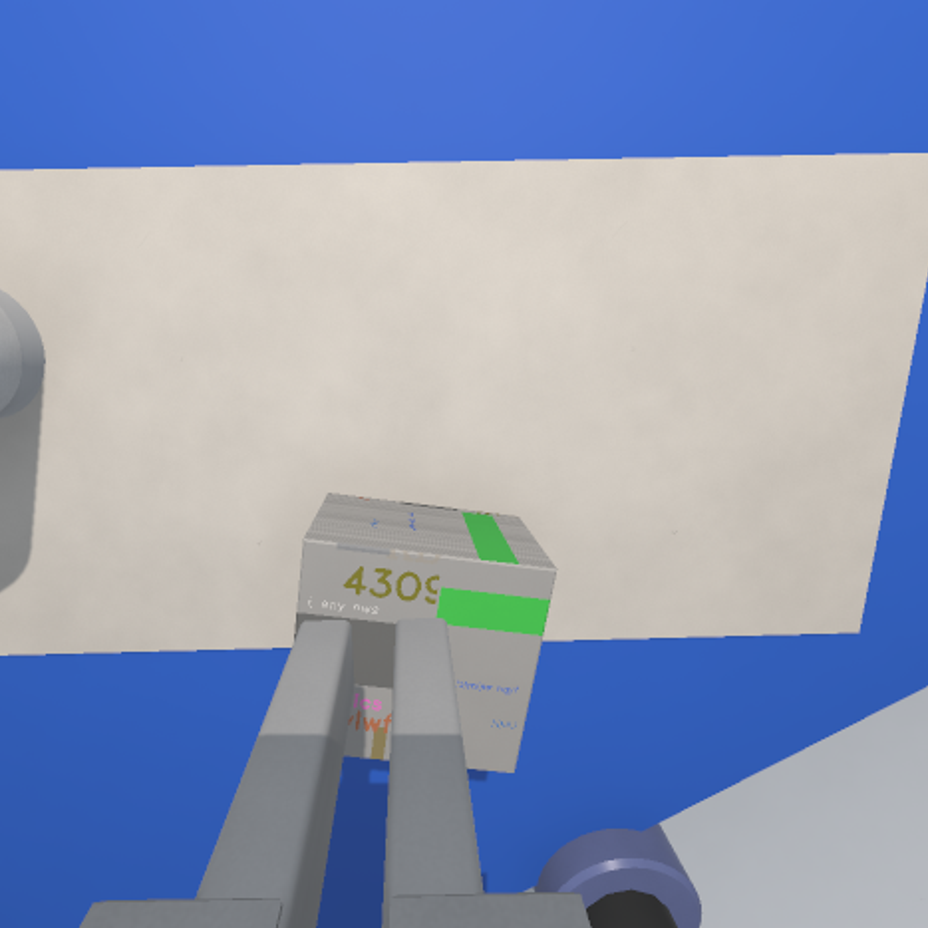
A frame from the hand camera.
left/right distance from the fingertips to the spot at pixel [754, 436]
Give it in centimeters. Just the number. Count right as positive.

18

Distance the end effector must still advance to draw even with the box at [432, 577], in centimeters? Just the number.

6

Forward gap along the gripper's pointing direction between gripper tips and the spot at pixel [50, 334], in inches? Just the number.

5

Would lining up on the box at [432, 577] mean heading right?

Yes

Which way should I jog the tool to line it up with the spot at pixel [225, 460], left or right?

left

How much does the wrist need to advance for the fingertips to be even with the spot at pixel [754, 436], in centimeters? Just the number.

13

